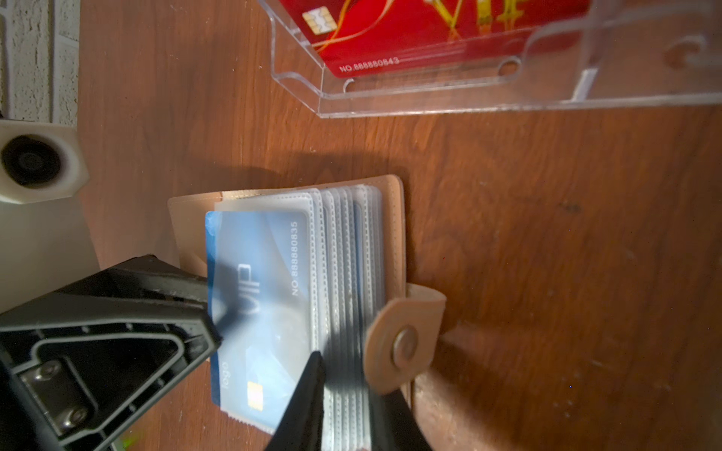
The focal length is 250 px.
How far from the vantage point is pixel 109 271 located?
15.6 centimetres

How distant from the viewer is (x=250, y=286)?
110 millimetres

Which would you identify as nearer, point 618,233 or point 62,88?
point 618,233

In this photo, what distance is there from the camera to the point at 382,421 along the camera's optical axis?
0.064m

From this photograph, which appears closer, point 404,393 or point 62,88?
point 404,393

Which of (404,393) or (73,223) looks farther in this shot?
(73,223)

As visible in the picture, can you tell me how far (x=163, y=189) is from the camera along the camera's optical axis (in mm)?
225

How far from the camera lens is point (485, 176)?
0.085m

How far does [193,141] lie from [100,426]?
16.6cm

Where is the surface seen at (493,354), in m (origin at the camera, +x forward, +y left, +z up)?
(0.085, -0.049, -0.042)

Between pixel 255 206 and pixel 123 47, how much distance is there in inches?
12.34

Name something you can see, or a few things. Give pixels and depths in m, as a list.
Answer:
- light blue credit card [258,281]: 0.107 m

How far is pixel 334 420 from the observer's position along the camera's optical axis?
0.087 m

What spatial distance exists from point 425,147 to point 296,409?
8.9cm

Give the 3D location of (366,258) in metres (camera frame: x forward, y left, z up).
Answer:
(0.092, -0.006, -0.012)

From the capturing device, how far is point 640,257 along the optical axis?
6.6 centimetres

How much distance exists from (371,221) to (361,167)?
2.9 cm

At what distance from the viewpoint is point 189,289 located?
0.472 ft
